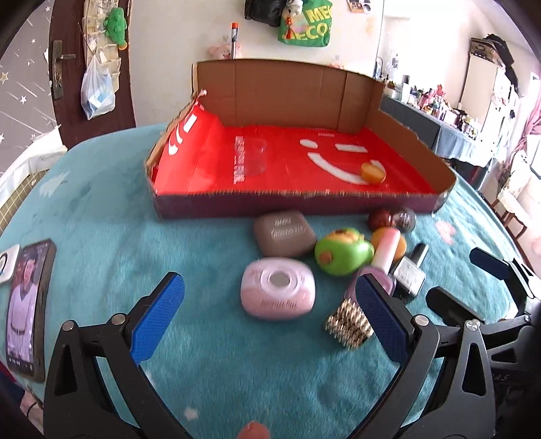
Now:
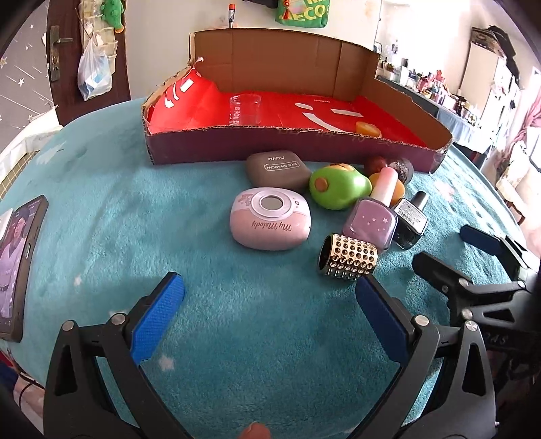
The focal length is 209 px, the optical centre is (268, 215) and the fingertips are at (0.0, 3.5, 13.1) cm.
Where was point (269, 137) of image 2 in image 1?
[276, 200]
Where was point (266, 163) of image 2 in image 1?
[273, 228]
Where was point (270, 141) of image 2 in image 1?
[276, 203]
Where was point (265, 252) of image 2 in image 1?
[274, 322]
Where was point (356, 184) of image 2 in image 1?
[359, 254]
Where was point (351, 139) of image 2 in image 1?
[357, 198]
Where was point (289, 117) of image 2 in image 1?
[295, 162]
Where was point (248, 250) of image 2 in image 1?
[258, 321]
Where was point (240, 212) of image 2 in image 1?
[250, 290]
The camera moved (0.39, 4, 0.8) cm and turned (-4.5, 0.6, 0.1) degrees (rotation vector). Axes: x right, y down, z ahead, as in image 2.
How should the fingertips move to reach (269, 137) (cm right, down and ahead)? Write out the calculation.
Match in image 1: (276, 200)
Lens distortion: too large to triangulate
Depth ≈ 17.0 cm
Right of the camera ≈ 0.1 cm
Down from the camera ≈ -6.7 cm
Offset = (right, down, depth) - fingertips = (0.1, -6.7, 17.0) - (0.0, 3.5, 13.1) = (0.1, -10.2, 3.9) cm
Between the fingers? no
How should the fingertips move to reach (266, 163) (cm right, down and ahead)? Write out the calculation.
Match in image 1: (273, 228)
Lens distortion: small
With the camera's turn undone = (273, 228) rotated by (4.5, -0.6, -0.1) degrees = (271, 212)
Parallax in y = 212 - 163 = 49 px
Pixels from centre = 212 - 215 = -3 px
Depth = (focal length * move down - pixels from centre * move ahead) / parallax = (209 * 4 - (-3) * 0.8) / 49 = (836 - (-2.4)) / 49 = 838.4 / 49 = 17.1 cm
Right of the camera ≈ -0.1 cm
Down from the camera ≈ -4.4 cm
Offset = (right, down, depth) - fingertips = (-0.1, -4.4, 17.1) - (0.0, 3.5, 13.1) = (-0.1, -7.9, 4.0) cm
Between the fingers? no
